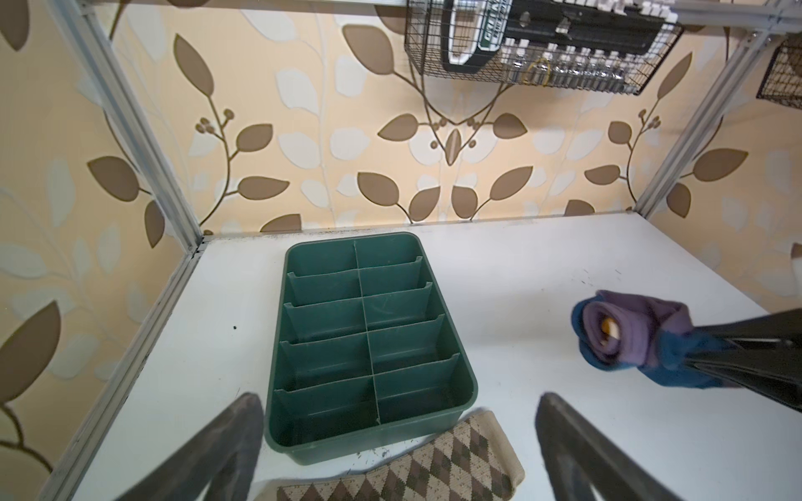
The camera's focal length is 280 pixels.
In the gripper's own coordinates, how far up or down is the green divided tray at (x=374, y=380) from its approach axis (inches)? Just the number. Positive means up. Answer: -8
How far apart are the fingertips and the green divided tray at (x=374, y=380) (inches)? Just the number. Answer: 11
